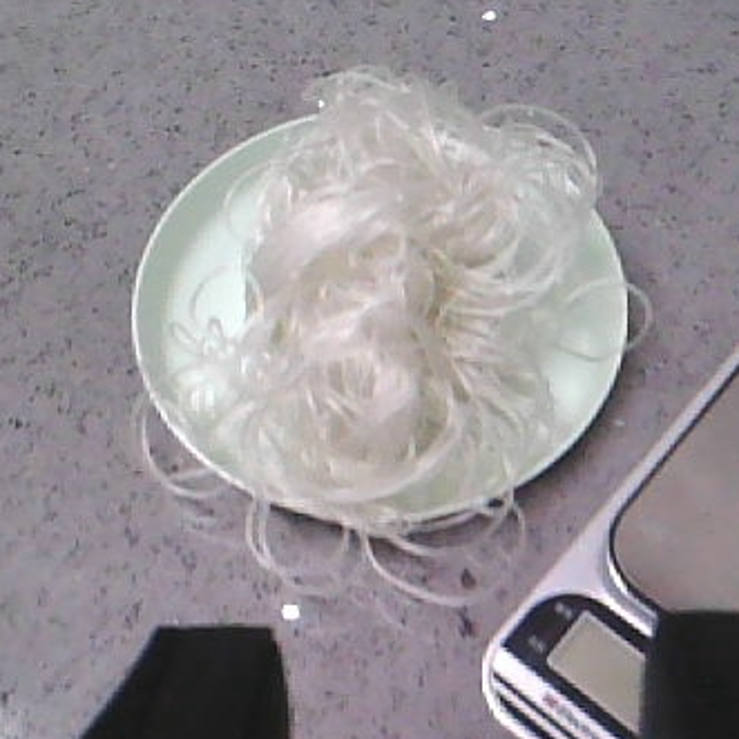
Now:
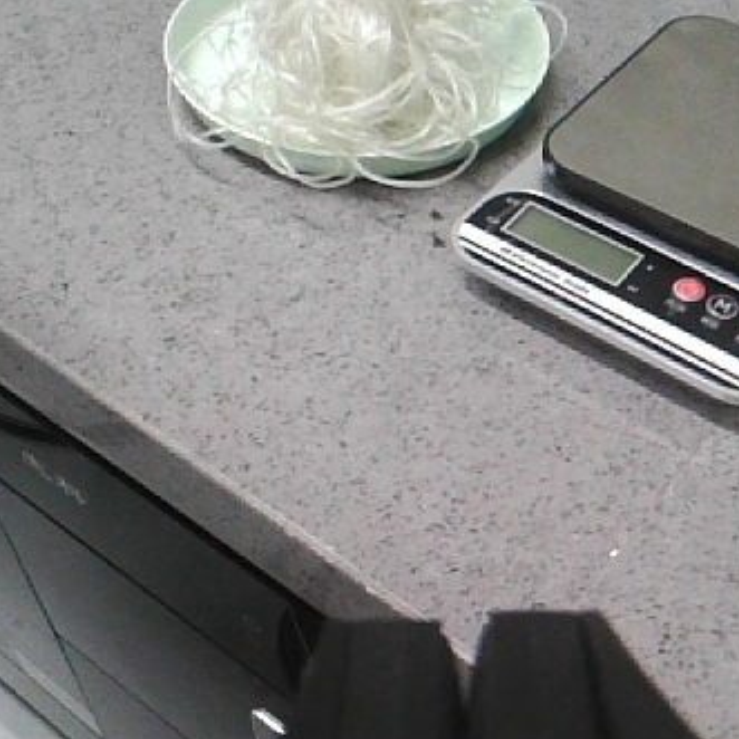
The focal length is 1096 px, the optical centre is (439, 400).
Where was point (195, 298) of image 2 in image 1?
hidden
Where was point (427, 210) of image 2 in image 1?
[457, 570]
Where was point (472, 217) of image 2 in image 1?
[510, 638]
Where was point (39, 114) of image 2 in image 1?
out of view
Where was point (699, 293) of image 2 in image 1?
out of view
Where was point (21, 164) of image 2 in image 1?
out of view
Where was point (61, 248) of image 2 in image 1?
[0, 631]
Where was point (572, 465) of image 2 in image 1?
out of view
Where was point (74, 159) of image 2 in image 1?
[21, 470]
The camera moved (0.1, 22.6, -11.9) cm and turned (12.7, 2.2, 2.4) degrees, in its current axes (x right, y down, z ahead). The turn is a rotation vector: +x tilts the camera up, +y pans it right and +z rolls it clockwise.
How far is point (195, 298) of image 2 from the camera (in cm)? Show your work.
Same point in image 1: hidden, so can't triangulate
Depth by eye ≈ 44.3 cm
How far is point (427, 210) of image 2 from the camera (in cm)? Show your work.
Same point in image 1: (457, 570)
Lens distortion: small
Corrected for the turn = (457, 570) rotated by (-12.7, -2.2, -2.4) degrees = (427, 832)
Disparity in y = 832 - 210 = 622 px
Pixels from centre = 832 - 400 = 432 px
Depth = (focal length * move down - pixels from centre * move ahead) / disparity = (1096 * 22.6 - 432 * (-11.9)) / 622 = (24769.6 - (-5140.8)) / 622 = 29910.4 / 622 = 48.1 cm
